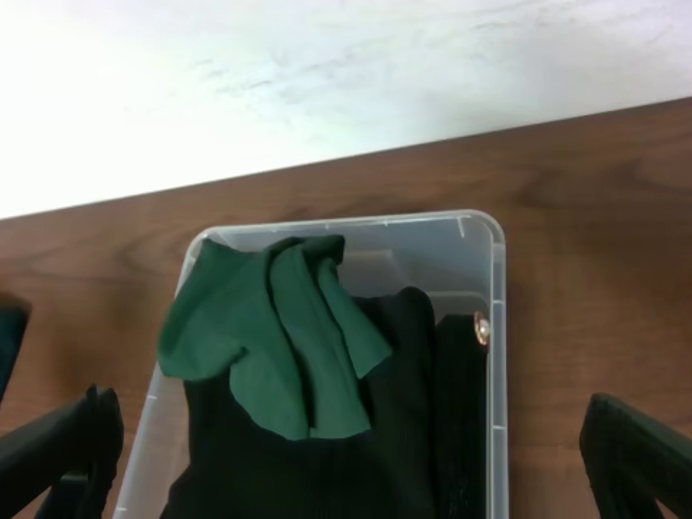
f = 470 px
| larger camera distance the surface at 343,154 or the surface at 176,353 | the surface at 343,154 |
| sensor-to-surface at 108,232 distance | 68 centimetres |
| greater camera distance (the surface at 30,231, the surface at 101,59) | the surface at 30,231 |
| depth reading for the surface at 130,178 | 66 centimetres |
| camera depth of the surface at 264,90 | 49 centimetres |
